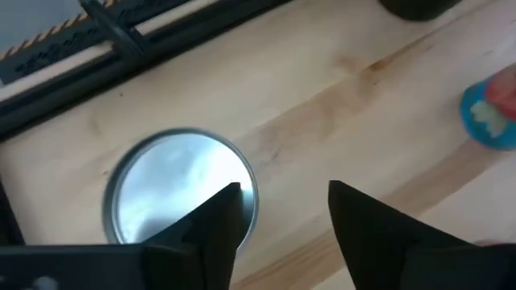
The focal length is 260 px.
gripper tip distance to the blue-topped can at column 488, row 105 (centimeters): 21.0
